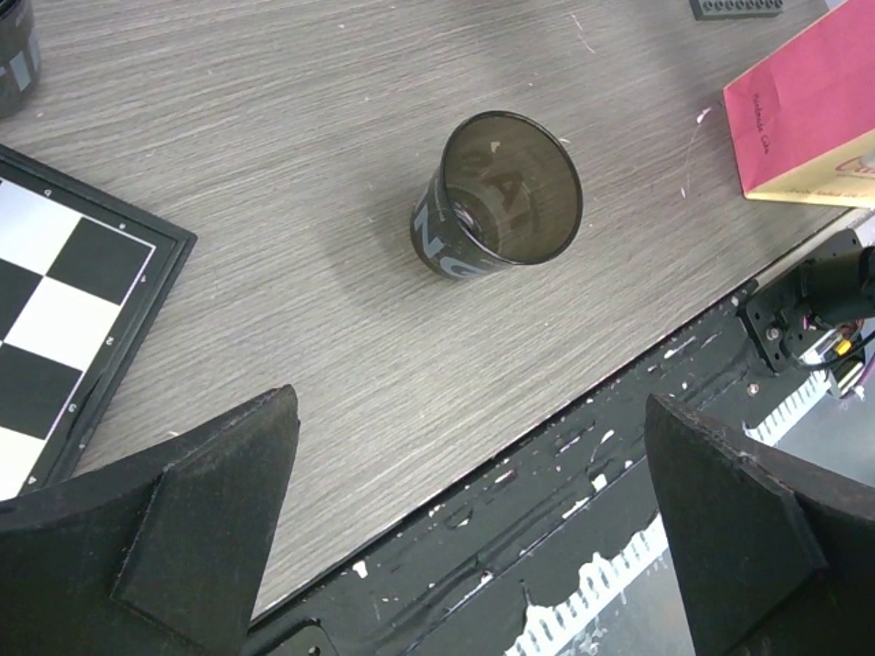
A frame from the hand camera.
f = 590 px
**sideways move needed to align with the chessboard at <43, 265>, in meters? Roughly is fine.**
left by 0.21m

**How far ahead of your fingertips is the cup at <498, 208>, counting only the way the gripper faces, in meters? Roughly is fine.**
0.23m

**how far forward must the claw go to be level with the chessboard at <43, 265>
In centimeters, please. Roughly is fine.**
12cm

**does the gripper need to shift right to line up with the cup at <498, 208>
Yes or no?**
yes

